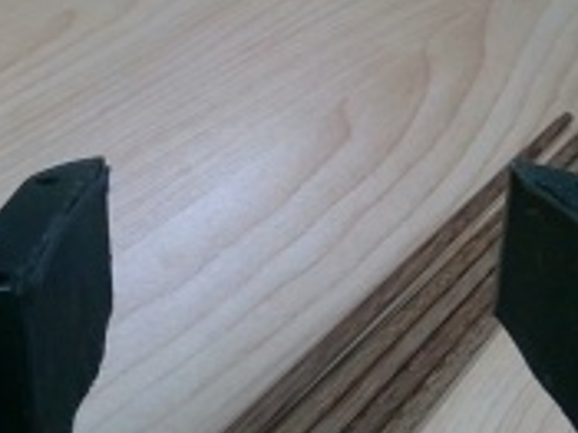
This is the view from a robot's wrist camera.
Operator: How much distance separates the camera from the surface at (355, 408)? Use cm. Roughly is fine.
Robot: Its depth is about 19 cm.
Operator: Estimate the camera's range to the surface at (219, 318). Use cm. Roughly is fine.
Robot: Estimated at 20 cm.
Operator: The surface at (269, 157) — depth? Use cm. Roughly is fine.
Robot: Close to 24 cm.
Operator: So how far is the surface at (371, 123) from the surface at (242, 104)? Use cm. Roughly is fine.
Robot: About 5 cm, straight-line.
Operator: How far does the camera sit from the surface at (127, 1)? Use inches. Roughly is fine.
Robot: Depth: 11 in.
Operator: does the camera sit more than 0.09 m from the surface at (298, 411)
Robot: Yep.
